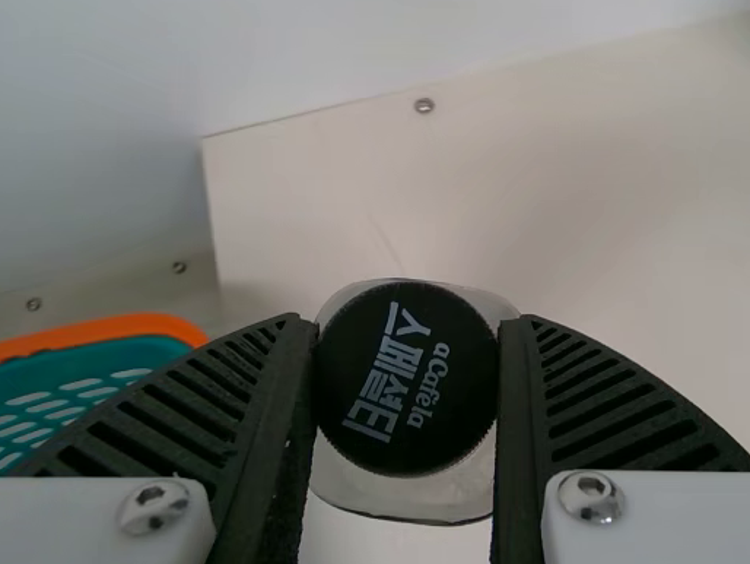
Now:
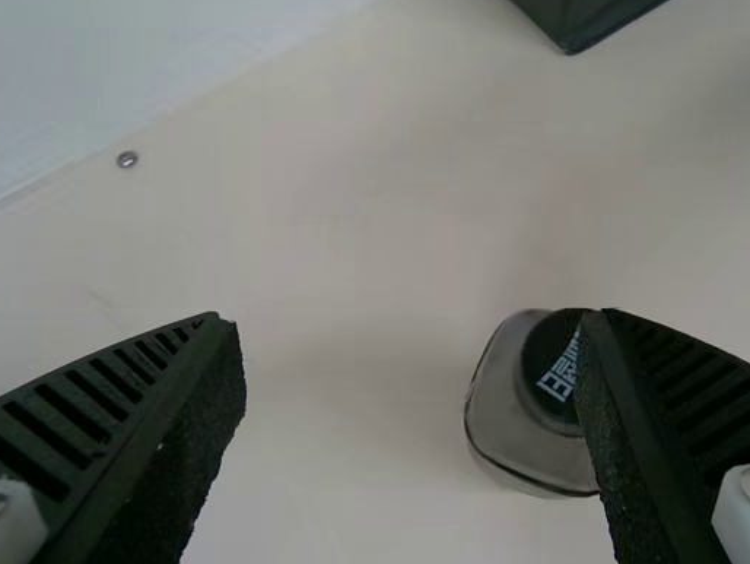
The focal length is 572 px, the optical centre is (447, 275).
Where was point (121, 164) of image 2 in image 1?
[418, 108]
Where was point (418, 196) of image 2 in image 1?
[690, 228]
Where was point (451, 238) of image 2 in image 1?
[714, 280]
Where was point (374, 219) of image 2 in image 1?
[643, 237]
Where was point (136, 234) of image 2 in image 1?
[418, 178]
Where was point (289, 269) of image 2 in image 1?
[553, 258]
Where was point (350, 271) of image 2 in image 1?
[610, 278]
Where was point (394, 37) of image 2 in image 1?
[699, 64]
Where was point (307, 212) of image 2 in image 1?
[580, 209]
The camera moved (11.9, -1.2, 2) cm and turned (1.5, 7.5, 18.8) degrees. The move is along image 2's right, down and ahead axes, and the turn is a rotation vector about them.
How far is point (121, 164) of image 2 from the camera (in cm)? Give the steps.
In image 1: (418, 108)
Lens distortion: small
With the camera's turn undone = (418, 108) rotated by (-1.5, -7.5, -18.8) degrees = (293, 151)
Parallax in x = 293 - 121 = 172 px
Pixels from centre = 293 - 447 = -154 px
Depth = (focal length · move right - pixels from centre · move ahead) / parallax = (572 · 11.9 - (-154) · 2) / 172 = (6806.8 - (-308)) / 172 = 7114.8 / 172 = 41.4 cm
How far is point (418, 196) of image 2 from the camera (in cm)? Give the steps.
In image 1: (690, 228)
Lens distortion: small
With the camera's turn undone = (690, 228) rotated by (-1.5, -7.5, -18.8) degrees = (582, 184)
Parallax in x = 582 - 418 = 164 px
Pixels from centre = 582 - 447 = 135 px
Depth = (focal length · move right - pixels from centre · move ahead) / parallax = (572 · 11.9 - 135 · 2) / 164 = (6806.8 - 270) / 164 = 6536.8 / 164 = 39.9 cm
